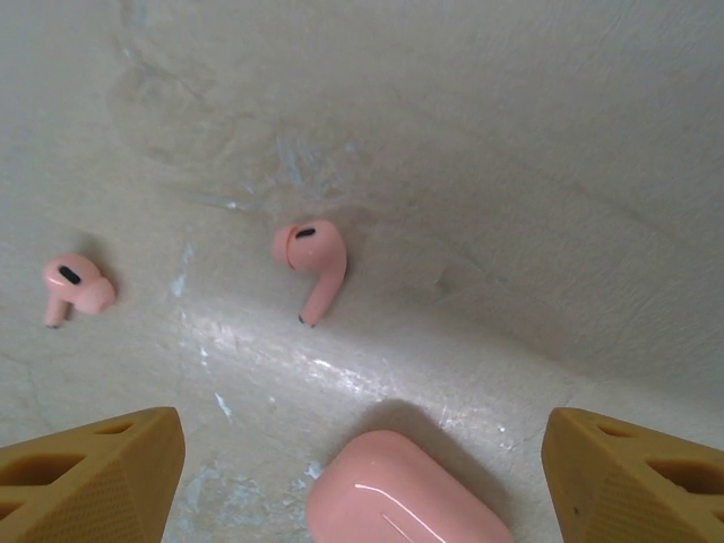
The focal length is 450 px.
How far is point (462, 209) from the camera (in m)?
0.13
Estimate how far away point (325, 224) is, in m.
0.12
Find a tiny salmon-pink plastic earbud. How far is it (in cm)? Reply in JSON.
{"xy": [310, 246], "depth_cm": 12.4}
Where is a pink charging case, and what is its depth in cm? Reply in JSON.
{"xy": [382, 492], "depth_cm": 12.6}
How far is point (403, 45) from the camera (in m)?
0.12
